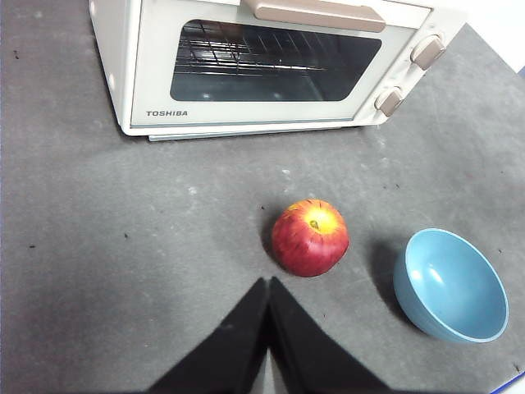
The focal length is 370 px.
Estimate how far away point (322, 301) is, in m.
0.38
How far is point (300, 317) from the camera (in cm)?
9.1
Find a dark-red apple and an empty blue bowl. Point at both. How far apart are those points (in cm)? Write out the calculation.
Dark-red apple: pixel (311, 236), depth ~ 33.9 cm
Empty blue bowl: pixel (450, 284), depth ~ 42.6 cm
Offset across the image ~ 18.0 cm
Depth offset = 42.6 - 33.9 = 8.7 cm
Straight-line distance = sqrt(offset across the image**2 + depth offset**2) = sqrt(18.0**2 + 8.7**2) = 20.0 cm
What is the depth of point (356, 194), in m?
0.48
